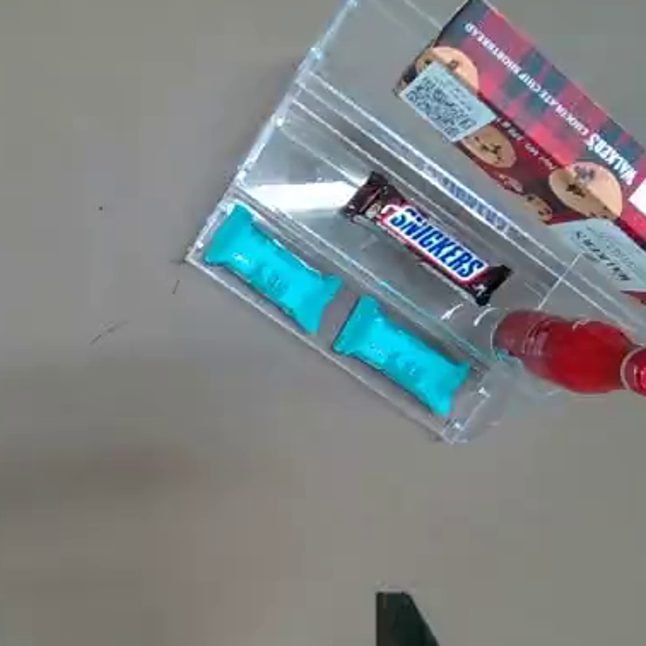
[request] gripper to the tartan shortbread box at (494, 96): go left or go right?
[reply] right
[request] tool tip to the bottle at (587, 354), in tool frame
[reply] right 9.4 inches, up 1.2 inches and forward 10.8 inches
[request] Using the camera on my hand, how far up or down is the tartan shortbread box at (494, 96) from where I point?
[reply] up 7.1 inches
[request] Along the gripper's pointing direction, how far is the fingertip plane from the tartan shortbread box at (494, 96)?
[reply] 9.4 inches
